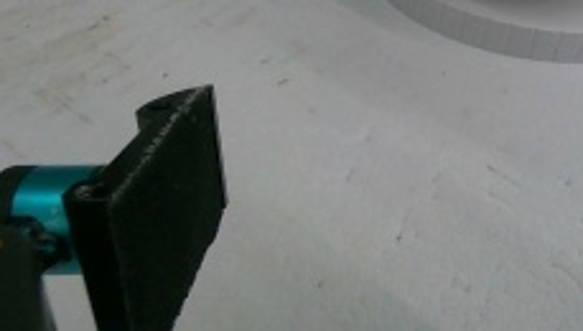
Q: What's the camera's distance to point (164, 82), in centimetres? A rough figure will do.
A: Around 21 cm.
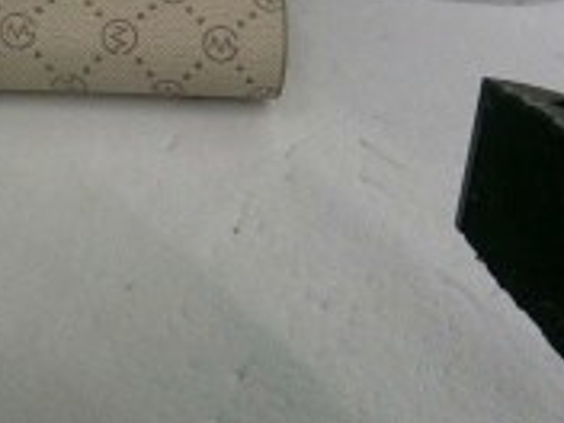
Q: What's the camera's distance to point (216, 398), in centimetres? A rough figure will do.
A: Around 14 cm.
